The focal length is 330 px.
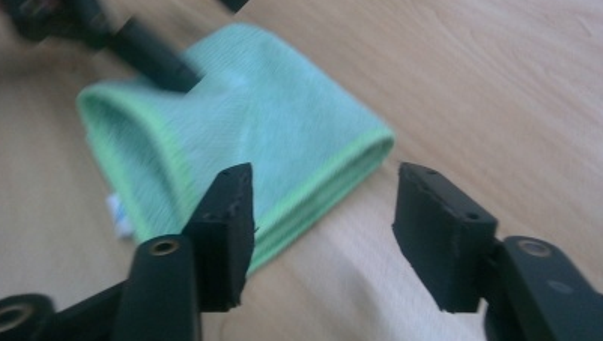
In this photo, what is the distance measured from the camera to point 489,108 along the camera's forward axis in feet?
0.628

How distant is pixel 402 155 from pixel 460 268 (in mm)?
111

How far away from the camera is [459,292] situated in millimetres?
75

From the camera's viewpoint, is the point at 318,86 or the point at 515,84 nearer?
the point at 318,86

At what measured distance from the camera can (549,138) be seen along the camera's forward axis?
0.584 feet

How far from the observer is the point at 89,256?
0.159 metres

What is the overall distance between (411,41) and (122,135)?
0.193m

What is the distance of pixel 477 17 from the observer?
237 millimetres

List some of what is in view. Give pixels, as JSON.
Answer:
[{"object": "small white tag", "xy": [118, 215]}]

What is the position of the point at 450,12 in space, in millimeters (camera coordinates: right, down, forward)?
(110, -117, 242)

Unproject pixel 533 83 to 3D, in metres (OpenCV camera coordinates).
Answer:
(0.141, -0.053, 0.200)

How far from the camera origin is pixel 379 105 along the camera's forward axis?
198mm

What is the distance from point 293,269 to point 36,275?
0.125m

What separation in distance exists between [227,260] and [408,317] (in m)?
0.099

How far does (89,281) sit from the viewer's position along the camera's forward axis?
152 mm

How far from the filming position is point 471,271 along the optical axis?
0.241ft

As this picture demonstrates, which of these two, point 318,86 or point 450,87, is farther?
point 450,87

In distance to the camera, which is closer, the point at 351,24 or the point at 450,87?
the point at 450,87
